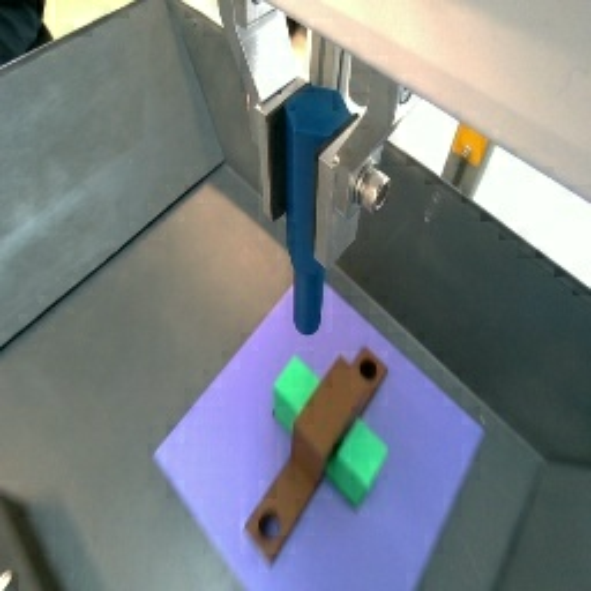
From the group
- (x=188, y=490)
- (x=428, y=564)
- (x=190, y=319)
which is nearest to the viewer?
(x=188, y=490)

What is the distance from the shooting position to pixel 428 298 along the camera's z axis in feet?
1.415

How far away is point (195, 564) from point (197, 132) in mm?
449

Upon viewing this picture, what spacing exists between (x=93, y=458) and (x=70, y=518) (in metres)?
0.046

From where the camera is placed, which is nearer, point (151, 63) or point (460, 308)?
point (460, 308)

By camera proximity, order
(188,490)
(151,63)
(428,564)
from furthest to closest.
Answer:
(151,63), (428,564), (188,490)

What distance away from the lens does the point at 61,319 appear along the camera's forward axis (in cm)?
46.1

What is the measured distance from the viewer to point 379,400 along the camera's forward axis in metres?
0.367

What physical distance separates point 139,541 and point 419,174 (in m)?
0.407

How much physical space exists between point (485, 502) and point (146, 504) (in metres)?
0.356

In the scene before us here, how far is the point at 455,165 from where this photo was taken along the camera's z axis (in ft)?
1.353

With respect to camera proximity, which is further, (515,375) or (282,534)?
(515,375)

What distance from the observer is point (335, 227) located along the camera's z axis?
5.00 inches

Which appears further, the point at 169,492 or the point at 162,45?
the point at 162,45

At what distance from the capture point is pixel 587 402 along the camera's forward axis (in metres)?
0.349

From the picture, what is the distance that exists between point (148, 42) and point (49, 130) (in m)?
0.171

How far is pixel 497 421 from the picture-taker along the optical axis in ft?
1.361

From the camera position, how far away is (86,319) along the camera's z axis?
0.462 m

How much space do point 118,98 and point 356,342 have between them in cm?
41.8

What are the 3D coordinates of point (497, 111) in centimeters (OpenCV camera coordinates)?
(3.7, -2.5, 6.4)

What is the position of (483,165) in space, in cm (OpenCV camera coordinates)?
(22.2, -11.1, 40.7)

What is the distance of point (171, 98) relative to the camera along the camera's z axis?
0.546 metres

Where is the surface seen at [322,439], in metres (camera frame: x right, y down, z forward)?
(0.025, 0.081, 0.270)
